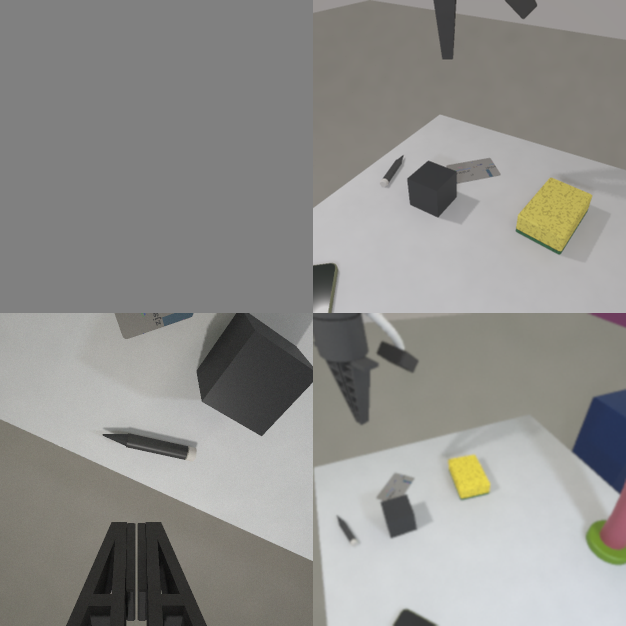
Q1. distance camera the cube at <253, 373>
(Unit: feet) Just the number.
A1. 0.8

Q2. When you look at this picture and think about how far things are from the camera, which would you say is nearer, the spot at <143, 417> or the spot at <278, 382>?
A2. spot at <278, 382>

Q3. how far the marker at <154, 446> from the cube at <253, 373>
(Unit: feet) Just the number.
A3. 0.4

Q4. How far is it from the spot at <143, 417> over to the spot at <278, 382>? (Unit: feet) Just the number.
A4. 0.4

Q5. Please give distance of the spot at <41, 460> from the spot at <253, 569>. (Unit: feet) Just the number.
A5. 3.8

